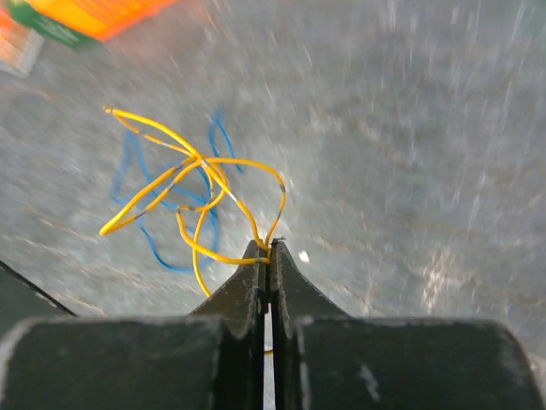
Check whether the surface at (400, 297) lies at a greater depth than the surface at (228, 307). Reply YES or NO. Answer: YES
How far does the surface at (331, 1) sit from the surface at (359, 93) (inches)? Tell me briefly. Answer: About 2.9 inches.
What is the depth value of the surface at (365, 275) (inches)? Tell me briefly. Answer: Its depth is about 10.2 inches.
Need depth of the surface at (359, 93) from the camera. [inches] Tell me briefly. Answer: Around 10.3 inches.
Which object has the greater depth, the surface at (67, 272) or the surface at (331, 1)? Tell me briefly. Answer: Farther: the surface at (67, 272)
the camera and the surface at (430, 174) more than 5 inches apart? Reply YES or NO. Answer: YES
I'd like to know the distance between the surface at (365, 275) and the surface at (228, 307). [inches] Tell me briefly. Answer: Best guess: 7.5 inches.
